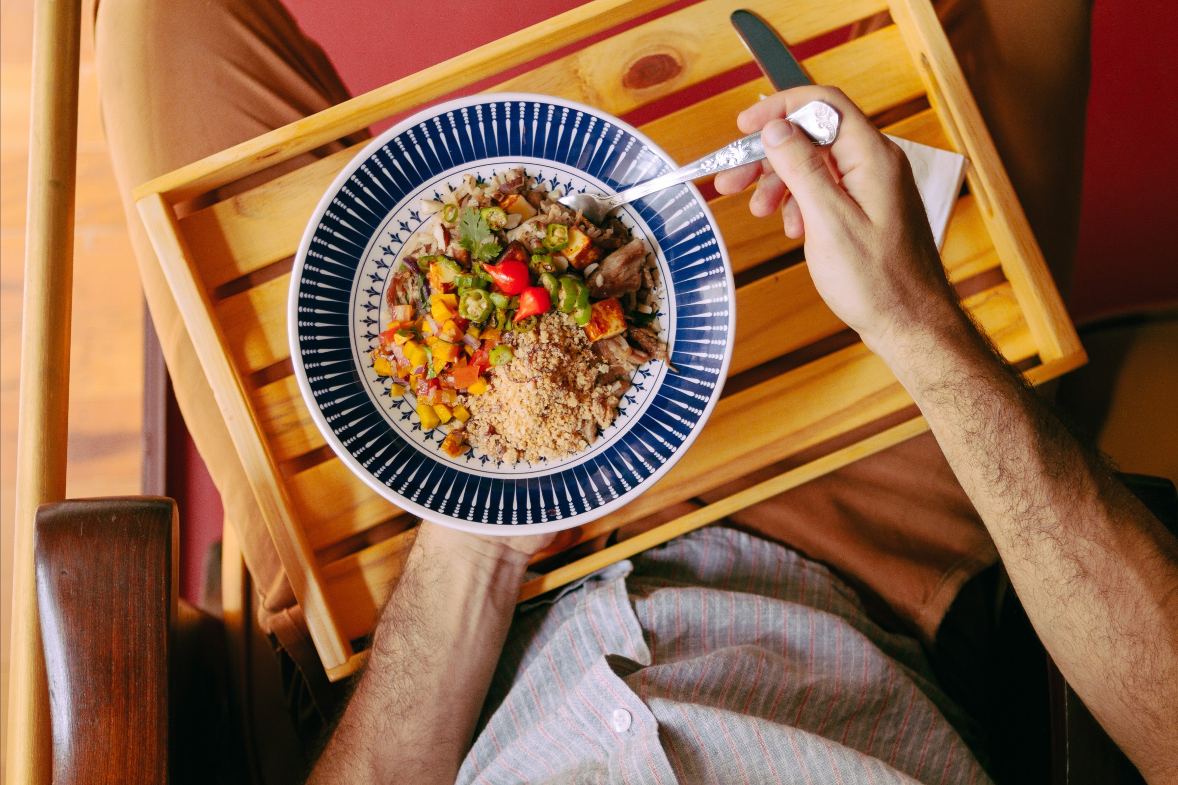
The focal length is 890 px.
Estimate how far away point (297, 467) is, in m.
0.542
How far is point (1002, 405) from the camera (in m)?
0.489
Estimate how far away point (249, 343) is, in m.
0.534
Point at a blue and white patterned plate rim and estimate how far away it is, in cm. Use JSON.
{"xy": [336, 439], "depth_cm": 48.6}
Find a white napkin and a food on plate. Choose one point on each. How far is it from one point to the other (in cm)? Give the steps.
White napkin: pixel (935, 181), depth ≈ 53.9 cm
Food on plate: pixel (517, 320), depth ≈ 50.2 cm
Gap in the image plane ≈ 26.6 cm
Depth gap = 53.9 − 50.2 = 3.7 cm
Distance = √(gap in the image plane² + depth gap²) = √(26.6² + 3.7²) = 26.9 cm
